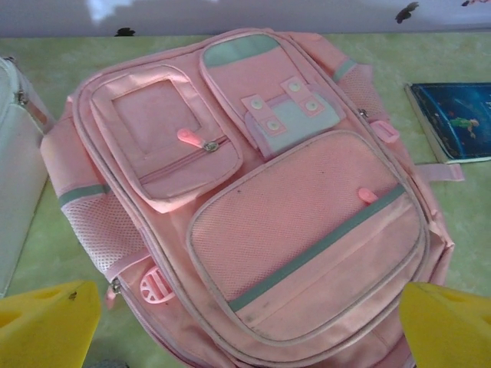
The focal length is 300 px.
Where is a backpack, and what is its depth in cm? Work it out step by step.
Position in the image: (239, 184)
Endpoints: (58, 198), (434, 198)
Size in the image = 434 - 58 = 376 px
Physical size ~ 38.7 cm
Distance = focal length * physical size / size in the image = 300 * 38.7 / 376 = 30.9 cm
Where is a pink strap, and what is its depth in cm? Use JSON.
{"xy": [432, 172], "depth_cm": 42.2}
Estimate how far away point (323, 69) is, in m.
0.40
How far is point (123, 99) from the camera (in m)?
0.32
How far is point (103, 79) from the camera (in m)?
0.32
